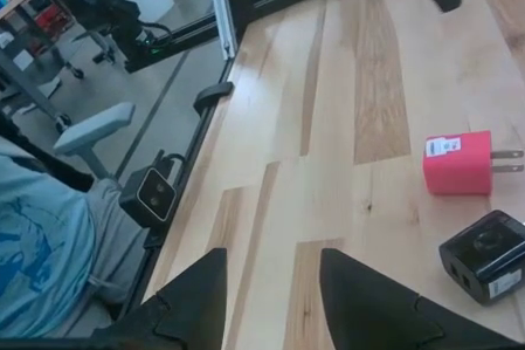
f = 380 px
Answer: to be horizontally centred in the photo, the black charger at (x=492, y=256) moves left.
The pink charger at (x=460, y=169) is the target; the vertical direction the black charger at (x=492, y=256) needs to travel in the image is up.
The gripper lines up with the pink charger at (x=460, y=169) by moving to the right.
